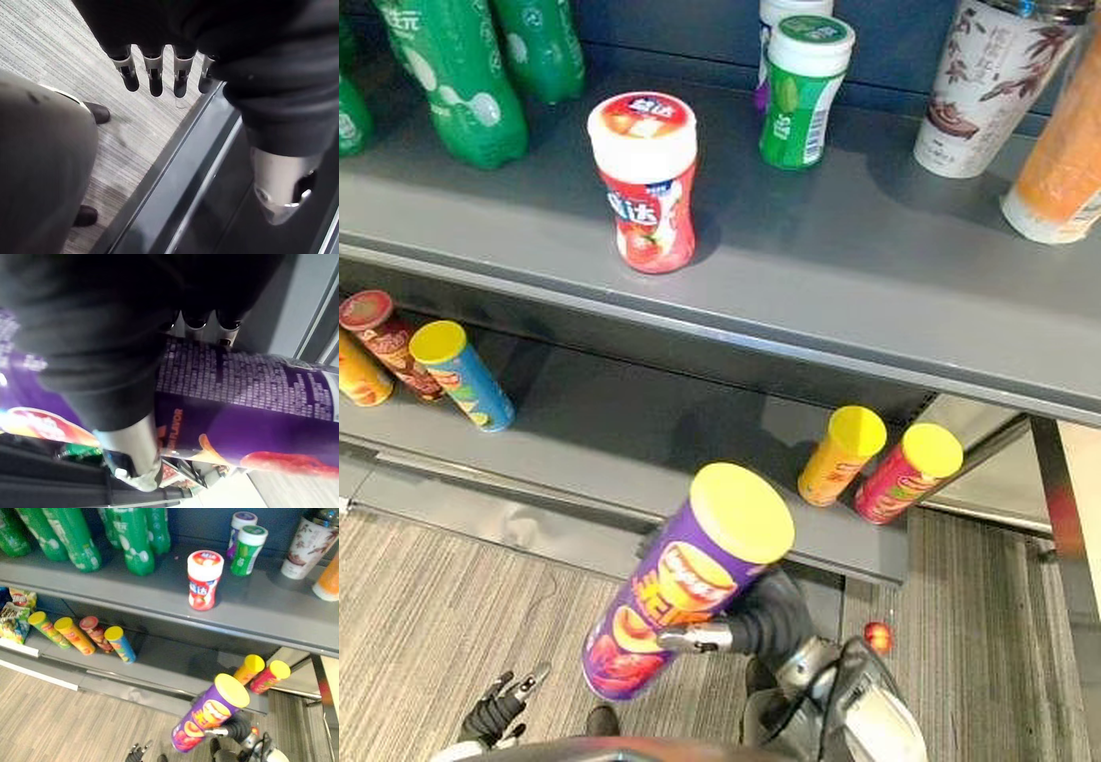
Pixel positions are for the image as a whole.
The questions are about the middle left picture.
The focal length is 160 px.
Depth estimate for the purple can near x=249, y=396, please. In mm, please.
Depth: 82 mm.
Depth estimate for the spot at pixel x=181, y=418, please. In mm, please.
Depth: 81 mm.
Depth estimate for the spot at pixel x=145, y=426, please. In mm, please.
Depth: 69 mm.
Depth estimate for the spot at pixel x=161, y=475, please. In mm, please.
Depth: 97 mm.
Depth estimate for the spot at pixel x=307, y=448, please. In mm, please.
Depth: 82 mm.
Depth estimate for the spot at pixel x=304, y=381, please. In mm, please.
Depth: 87 mm.
